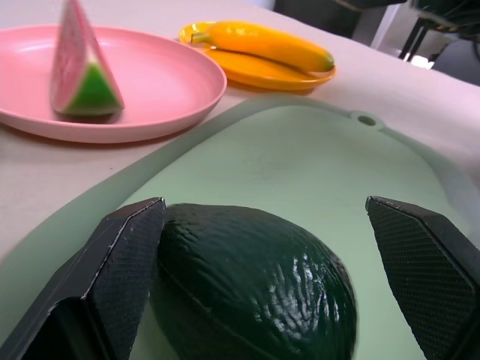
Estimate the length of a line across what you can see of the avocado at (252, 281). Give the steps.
Real size ≈ 5.7 cm
Endpoints: (155, 281), (349, 281)
Apparent size = 349 − 155 = 194 px
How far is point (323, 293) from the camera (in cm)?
7.5
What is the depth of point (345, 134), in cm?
27.2
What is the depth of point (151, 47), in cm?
31.3
